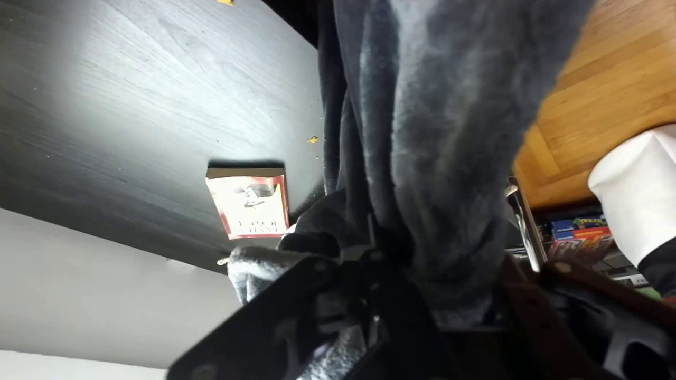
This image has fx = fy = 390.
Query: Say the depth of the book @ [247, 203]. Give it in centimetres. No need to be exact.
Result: Close to 57 centimetres.
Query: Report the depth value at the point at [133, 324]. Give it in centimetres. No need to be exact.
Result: I'd estimate 82 centimetres.
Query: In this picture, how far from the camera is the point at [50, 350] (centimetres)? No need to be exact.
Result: It's 69 centimetres away.
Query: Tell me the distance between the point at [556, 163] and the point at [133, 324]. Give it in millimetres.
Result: Roughly 1260 millimetres.
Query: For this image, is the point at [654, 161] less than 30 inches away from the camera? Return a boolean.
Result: false
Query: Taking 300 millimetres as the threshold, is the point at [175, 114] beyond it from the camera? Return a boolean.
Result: true
